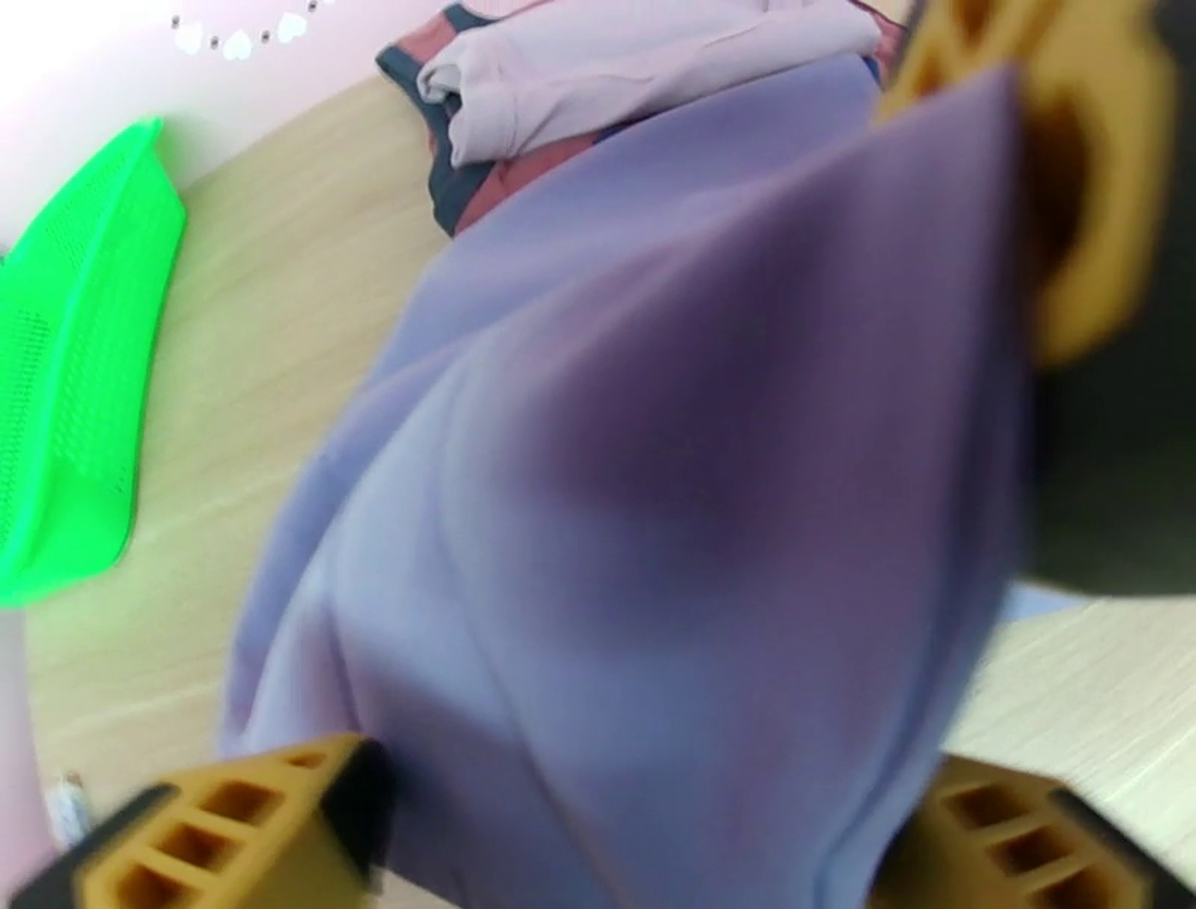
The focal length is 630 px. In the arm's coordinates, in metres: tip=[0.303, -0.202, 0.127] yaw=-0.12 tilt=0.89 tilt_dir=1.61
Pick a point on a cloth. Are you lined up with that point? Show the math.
Cloth: pixel (567, 68)
Spot straight below the gripper: (673, 742)
Error right in the image: about -0.035 m
Error up in the image: about 0.305 m
Image right, in the arm's axes = (cos(yaw), sin(yaw)) = (cos(-0.12), sin(-0.12)) = (0.993, -0.120)
Image up, in the arm's axes = (-sin(yaw), cos(yaw)) = (0.120, 0.993)
Move = error right * image right + error up * image up = -0.035 * (0.993, -0.120) + 0.305 * (0.120, 0.993) = (0.002, 0.307) m
Target = tip + move = (0.303, -0.202) + (0.002, 0.307) = (0.305, 0.105) m
Length of the move = sqrt(0.002^2 + 0.307^2) = 0.307 m
Lined up (within 0.02 m)? 0.307 >= 0.02, so no
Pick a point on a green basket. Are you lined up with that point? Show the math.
Green basket: pixel (126, 207)
Spot straight below the gripper: (673, 742)
Error right in the image: about -0.323 m
Error up in the image: about 0.271 m
Image right, in the arm's axes = (cos(yaw), sin(yaw)) = (cos(-0.12), sin(-0.12)) = (0.993, -0.120)
Image up, in the arm's axes = (-sin(yaw), cos(yaw)) = (0.120, 0.993)
Move = error right * image right + error up * image up = -0.323 * (0.993, -0.120) + 0.271 * (0.120, 0.993) = (-0.288, 0.308) m
Target = tip + move = (0.303, -0.202) + (-0.288, 0.308) = (0.015, 0.106) m
Length of the move = sqrt((-0.288)^2 + 0.308^2) = 0.422 m
Lined up (within 0.02 m)? 0.422 >= 0.02, so no
